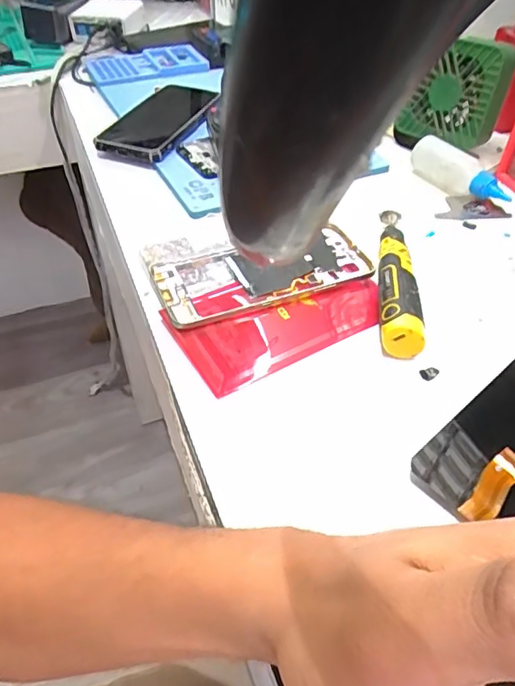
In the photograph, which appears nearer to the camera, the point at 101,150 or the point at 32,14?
the point at 101,150

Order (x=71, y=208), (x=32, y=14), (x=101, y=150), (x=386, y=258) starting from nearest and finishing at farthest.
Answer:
(x=386, y=258) < (x=101, y=150) < (x=32, y=14) < (x=71, y=208)

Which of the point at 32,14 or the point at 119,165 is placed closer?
the point at 119,165

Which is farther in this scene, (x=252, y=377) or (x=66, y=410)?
(x=66, y=410)

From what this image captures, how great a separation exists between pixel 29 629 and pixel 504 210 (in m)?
0.492

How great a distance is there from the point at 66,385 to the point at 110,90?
0.834 metres

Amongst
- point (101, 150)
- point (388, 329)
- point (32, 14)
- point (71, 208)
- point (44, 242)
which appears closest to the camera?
point (388, 329)

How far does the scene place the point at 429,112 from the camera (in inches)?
21.30

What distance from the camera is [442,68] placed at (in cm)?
49.7

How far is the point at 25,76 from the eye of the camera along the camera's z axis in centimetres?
66.9

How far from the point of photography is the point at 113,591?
212 millimetres

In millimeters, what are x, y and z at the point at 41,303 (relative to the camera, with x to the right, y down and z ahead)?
(-608, -113, 1482)

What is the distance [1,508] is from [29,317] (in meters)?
1.330

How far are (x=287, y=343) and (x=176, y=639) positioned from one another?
0.220 metres

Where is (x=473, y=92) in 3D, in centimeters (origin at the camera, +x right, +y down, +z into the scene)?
(20.8, -24.1, 50.7)

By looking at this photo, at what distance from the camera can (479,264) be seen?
436mm

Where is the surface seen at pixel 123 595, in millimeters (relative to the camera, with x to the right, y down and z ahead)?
(-53, 101, 209)

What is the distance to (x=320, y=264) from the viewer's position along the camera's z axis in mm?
418

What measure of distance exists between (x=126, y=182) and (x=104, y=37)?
0.360 m

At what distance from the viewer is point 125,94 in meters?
0.686

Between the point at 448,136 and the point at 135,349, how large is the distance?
2.417 ft

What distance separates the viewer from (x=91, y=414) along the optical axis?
1308 millimetres

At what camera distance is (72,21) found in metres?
0.798
